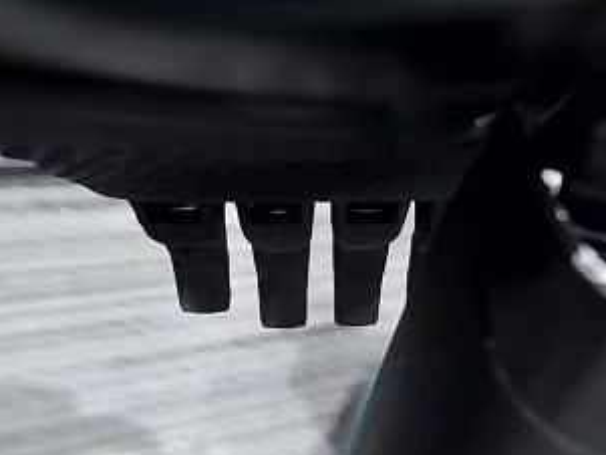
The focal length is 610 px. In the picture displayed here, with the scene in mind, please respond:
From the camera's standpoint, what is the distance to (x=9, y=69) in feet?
0.21

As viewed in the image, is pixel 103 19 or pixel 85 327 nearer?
pixel 103 19

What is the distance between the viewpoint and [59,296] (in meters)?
0.55

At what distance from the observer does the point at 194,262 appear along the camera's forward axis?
16.7 cm

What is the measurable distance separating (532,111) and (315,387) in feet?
1.86

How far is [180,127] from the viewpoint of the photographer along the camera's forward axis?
0.216 feet

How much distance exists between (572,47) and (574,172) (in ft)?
0.06

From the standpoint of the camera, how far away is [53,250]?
1.821 ft

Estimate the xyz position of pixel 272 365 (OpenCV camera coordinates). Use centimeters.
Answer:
(-2.9, 13.6, 59.4)

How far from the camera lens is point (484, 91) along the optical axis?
0.06 meters

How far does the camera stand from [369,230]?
0.432ft

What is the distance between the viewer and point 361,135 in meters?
0.07

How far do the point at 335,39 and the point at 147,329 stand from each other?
0.54m

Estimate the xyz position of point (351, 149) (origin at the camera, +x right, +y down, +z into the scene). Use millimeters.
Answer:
(6, -9, 69)

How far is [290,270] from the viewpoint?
0.17m

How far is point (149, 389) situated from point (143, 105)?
1.744 ft

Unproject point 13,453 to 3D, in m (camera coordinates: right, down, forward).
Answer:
(-0.240, 0.189, 0.516)

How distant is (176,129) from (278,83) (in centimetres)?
1.3

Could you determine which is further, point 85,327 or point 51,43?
point 85,327

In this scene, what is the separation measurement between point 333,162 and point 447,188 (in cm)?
2.2

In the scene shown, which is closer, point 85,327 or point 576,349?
point 576,349
